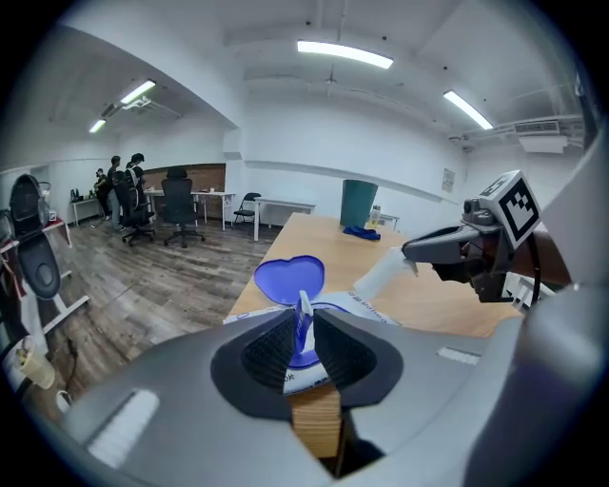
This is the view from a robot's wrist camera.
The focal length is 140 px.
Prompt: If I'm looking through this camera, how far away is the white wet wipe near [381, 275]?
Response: Around 199 millimetres

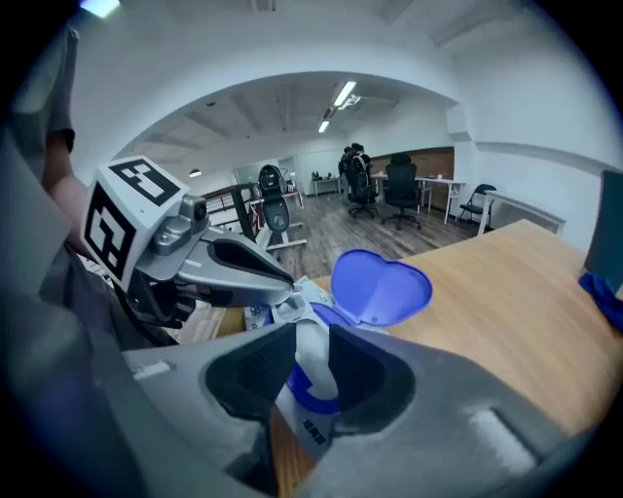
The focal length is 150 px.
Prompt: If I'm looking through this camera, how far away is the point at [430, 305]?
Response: Around 152 millimetres

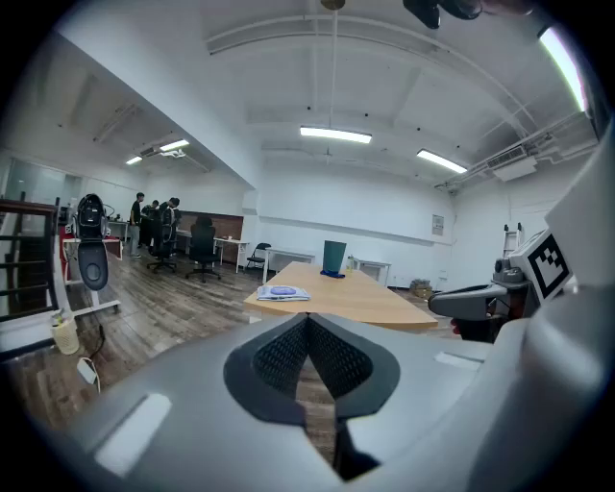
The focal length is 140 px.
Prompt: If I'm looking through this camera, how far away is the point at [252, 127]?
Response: Around 2559 millimetres

